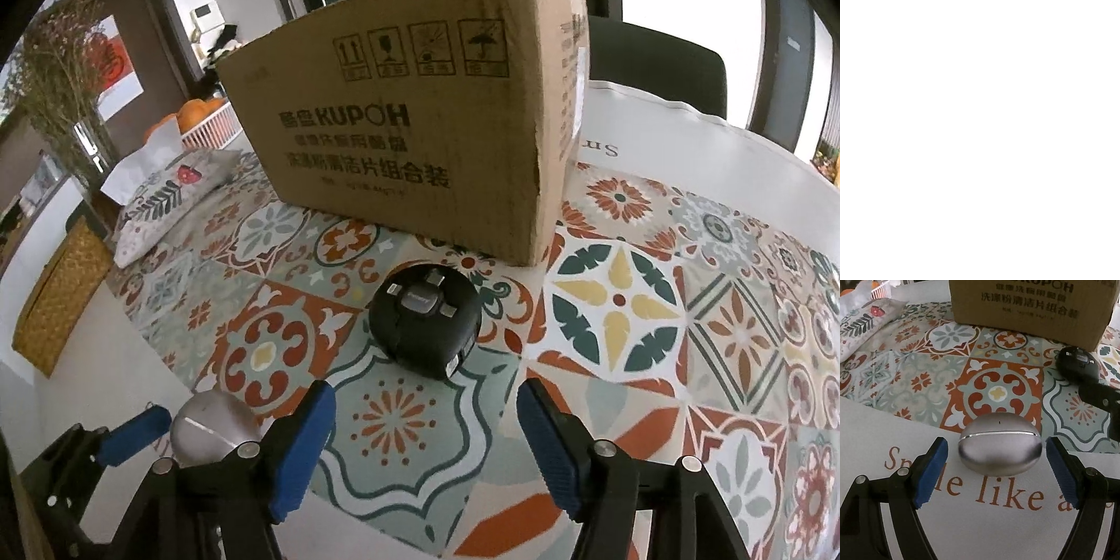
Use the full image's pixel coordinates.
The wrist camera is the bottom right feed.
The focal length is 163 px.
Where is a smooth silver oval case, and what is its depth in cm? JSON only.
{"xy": [1000, 450], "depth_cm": 10.5}
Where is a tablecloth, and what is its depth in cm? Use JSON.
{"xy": [914, 381], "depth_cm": 17.7}
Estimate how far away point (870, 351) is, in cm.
22.2
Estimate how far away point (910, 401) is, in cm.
16.1
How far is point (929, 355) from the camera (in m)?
0.204
